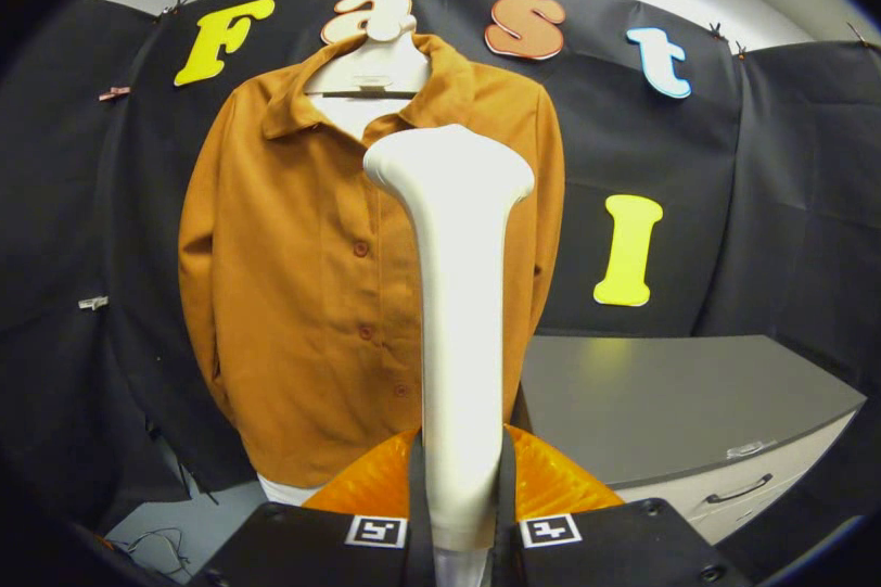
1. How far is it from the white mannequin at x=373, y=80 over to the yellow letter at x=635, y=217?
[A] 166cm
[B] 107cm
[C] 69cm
[C] 69cm
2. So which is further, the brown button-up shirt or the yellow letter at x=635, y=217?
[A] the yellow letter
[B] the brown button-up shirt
[A] the yellow letter
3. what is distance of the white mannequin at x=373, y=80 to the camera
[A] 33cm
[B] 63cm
[A] 33cm
